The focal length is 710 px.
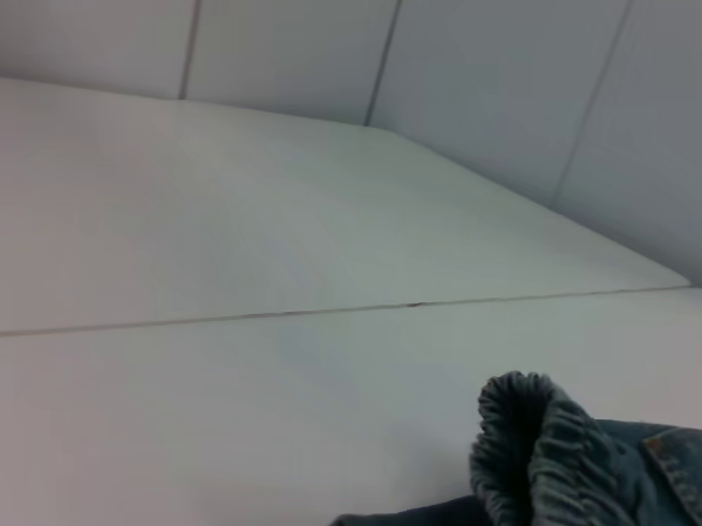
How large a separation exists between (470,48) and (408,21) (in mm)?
140

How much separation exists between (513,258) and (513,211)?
0.720 ft

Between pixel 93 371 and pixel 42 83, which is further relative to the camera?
pixel 42 83

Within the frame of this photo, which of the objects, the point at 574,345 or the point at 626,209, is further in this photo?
the point at 626,209

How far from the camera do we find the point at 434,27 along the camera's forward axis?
46.25 inches

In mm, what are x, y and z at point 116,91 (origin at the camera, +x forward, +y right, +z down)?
(941, -307, -224)

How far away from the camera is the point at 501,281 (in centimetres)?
65.0

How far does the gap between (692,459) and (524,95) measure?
31.64 inches

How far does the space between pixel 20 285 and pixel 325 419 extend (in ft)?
0.626

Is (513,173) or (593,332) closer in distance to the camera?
(593,332)

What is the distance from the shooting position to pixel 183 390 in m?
0.351

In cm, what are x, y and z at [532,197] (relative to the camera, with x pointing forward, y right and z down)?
(105.5, 26.6, -9.6)

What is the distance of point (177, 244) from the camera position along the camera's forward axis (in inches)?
20.58

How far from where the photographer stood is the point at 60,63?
2.900ft

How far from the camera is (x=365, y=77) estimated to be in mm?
1216

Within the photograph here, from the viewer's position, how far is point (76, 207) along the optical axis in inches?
21.01

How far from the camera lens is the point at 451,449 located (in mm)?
370
